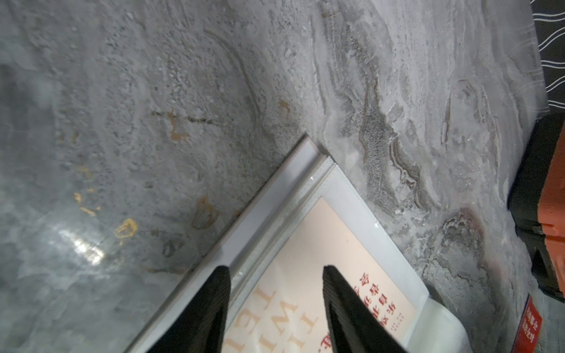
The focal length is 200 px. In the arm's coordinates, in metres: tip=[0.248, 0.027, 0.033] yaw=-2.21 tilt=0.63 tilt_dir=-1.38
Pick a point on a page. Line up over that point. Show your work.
Page: pixel (279, 321)
Going straight down, the gripper lands at: (265, 263)
Error right in the image ≈ 0.009 m
Error up in the image ≈ -0.034 m
Image right, in the arm's axes = (cos(yaw), sin(yaw)) = (cos(-2.21), sin(-2.21)) = (-0.597, -0.803)
Image up, in the arm's axes = (-sin(yaw), cos(yaw)) = (0.803, -0.597)
Move = error right * image right + error up * image up = 0.009 * (-0.597, -0.803) + (-0.034) * (0.803, -0.597) = (-0.033, 0.013) m
Goal = tip + move = (0.248, 0.027) + (-0.033, 0.013) = (0.215, 0.040) m
Length of the move = sqrt((-0.033)^2 + 0.013^2) = 0.035 m
Lined up already (within 0.02 m)? 0.035 >= 0.02, so no
